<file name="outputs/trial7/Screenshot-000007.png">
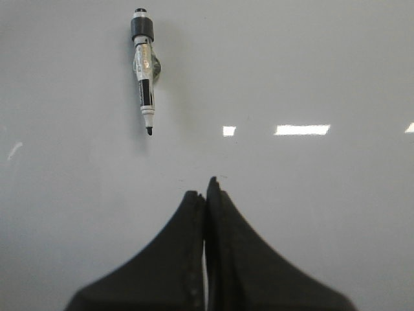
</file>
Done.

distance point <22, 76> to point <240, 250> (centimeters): 37.1
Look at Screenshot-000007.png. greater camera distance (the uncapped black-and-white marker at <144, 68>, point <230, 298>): uncapped black-and-white marker at <144, 68>
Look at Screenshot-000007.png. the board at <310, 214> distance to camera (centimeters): 35.2
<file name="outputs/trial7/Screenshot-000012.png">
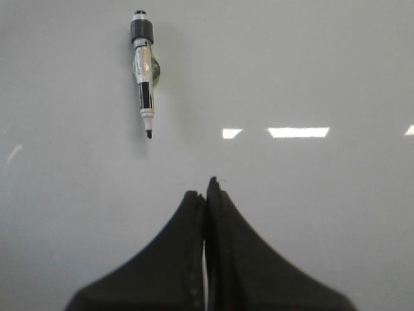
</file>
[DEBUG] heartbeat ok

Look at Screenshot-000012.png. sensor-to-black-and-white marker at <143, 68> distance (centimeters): 33.7
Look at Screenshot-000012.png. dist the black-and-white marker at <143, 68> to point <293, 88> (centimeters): 16.8
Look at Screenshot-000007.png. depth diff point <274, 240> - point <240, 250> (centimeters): 27.2
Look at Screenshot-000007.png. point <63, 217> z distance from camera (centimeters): 35.3
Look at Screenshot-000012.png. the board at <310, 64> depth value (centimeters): 36.4
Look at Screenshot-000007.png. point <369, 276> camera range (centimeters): 34.8
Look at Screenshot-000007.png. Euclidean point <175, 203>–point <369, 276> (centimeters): 22.6
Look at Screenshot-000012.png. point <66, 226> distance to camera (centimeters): 35.2
